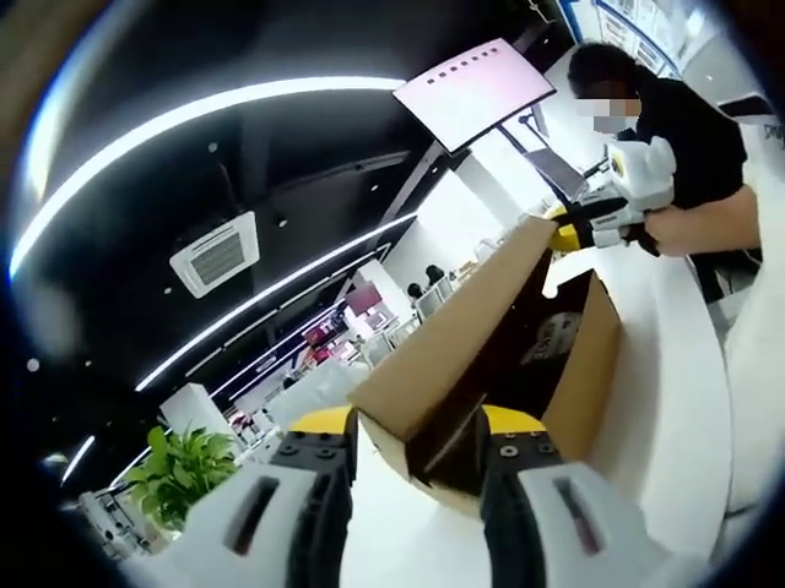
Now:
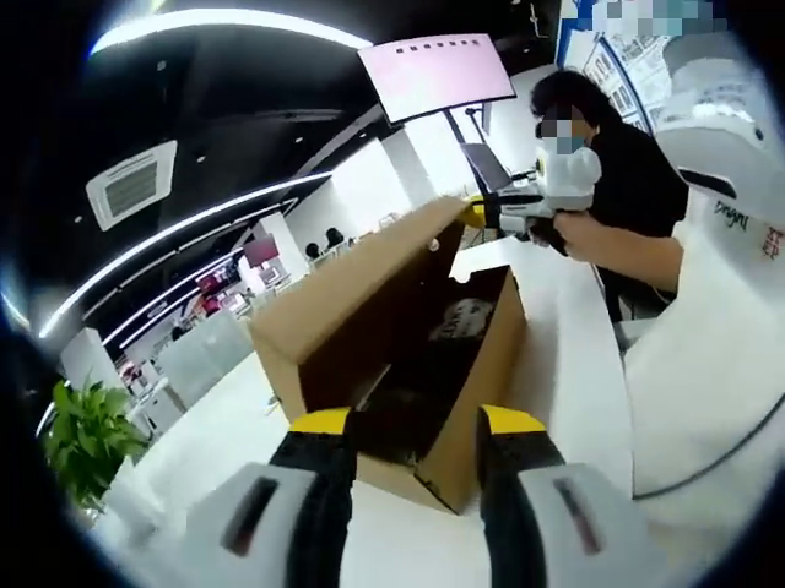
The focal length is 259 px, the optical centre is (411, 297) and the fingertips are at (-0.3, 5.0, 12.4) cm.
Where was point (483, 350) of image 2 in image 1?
[570, 366]
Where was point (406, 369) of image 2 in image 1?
[500, 397]
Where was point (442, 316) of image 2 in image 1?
[535, 337]
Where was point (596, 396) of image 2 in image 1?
[699, 399]
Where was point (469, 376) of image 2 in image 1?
[553, 396]
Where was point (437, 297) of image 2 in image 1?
[530, 318]
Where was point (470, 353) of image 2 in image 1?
[557, 371]
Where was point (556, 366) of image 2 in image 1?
[658, 374]
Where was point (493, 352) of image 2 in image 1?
[582, 366]
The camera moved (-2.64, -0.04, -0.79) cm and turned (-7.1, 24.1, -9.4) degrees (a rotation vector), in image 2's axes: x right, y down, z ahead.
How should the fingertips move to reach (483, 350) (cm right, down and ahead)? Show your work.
In image 1: (570, 366)
Lens distortion: too large to triangulate
Estimated depth ≈ 20.4 cm
Right of the camera ≈ 5.9 cm
Down from the camera ≈ 4.4 cm
From the fingertips = (right, down, depth) - fingertips = (5.9, 4.4, 20.4) - (-0.3, 5.0, 12.4) = (6.2, -0.6, 8.0) cm
Between the fingers? no
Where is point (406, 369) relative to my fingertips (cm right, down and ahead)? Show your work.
In image 1: (500, 397)
Lens distortion: too large to triangulate
Estimated depth ≈ 28.2 cm
Right of the camera ≈ -0.6 cm
Down from the camera ≈ 8.1 cm
From the fingertips = (right, down, depth) - fingertips = (-0.6, 8.1, 28.2) - (-0.3, 5.0, 12.4) = (-0.3, 3.1, 15.8) cm
Between the fingers? no
